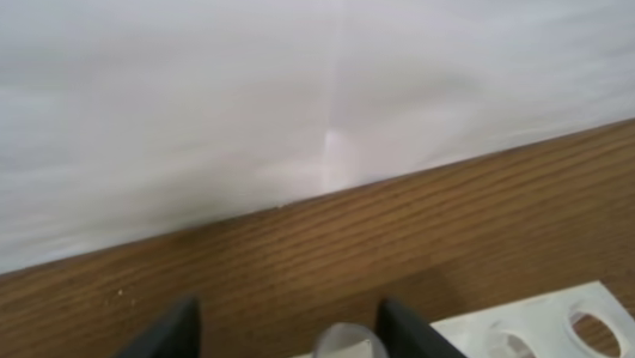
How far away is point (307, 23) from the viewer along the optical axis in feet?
0.640

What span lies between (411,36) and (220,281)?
0.188m

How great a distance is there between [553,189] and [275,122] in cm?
22.1

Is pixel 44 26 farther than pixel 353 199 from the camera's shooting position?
No

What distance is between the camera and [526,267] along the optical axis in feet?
0.853

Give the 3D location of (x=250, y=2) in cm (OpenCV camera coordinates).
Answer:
(-3.1, -8.2, 17.7)

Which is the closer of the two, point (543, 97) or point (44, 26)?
point (44, 26)

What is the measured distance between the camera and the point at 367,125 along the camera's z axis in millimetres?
262

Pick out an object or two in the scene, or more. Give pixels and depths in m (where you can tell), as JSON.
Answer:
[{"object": "test tube", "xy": [349, 355]}, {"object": "rack", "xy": [532, 341], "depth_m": 0.133}, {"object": "white wall", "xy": [268, 66], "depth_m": 0.205}]

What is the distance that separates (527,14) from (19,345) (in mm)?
361

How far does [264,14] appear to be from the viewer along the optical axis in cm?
18.4

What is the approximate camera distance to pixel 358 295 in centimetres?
24.3

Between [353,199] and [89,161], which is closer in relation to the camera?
[89,161]

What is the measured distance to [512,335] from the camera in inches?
5.27

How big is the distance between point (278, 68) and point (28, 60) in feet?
0.384

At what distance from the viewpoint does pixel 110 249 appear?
0.849 ft

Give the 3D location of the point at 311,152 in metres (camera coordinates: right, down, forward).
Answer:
(-0.005, -0.018, 0.263)

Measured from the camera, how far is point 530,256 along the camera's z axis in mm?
266
